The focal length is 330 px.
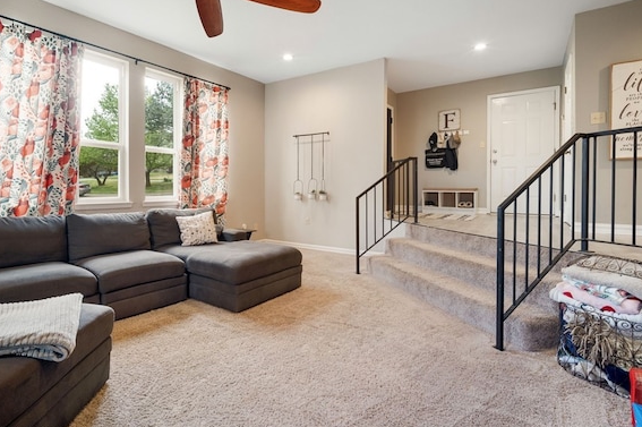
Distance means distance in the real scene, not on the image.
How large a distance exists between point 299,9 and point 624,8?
3.47 m

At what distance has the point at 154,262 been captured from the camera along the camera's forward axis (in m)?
2.86

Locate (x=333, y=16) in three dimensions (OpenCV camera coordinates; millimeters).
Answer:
(129, -2113, 3466)

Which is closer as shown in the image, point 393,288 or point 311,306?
point 311,306

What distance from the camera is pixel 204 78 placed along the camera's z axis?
4.72 meters

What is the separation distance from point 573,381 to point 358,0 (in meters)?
3.42

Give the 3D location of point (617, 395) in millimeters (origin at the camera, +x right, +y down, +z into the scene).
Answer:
(1481, 910, 1716)

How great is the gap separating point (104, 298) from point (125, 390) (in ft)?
3.57

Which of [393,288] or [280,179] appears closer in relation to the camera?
[393,288]

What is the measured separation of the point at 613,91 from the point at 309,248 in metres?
4.20

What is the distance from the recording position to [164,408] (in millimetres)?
1590

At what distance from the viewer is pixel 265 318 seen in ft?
8.77

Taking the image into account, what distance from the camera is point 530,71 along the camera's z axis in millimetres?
5426

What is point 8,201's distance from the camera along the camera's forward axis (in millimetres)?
2877

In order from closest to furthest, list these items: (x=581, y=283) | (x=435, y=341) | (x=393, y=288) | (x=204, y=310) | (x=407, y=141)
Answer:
(x=581, y=283) → (x=435, y=341) → (x=204, y=310) → (x=393, y=288) → (x=407, y=141)

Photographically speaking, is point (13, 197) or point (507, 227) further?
point (507, 227)

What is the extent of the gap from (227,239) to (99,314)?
2.36m

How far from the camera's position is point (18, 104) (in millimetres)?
2876

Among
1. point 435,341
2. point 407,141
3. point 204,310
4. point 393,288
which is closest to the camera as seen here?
point 435,341

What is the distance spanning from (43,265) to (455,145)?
241 inches

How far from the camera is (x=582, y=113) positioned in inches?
140

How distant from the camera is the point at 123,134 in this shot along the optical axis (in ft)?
12.6

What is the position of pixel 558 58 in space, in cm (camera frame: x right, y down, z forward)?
(349, -229, 487)
